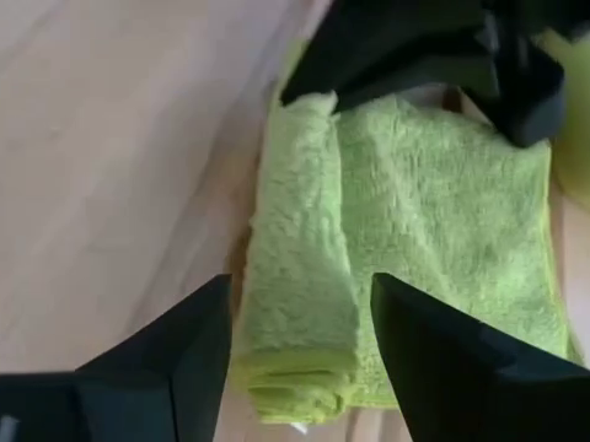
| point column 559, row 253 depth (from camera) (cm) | 22.0 |
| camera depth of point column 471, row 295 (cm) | 17.2 |
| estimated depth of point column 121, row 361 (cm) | 5.9 |
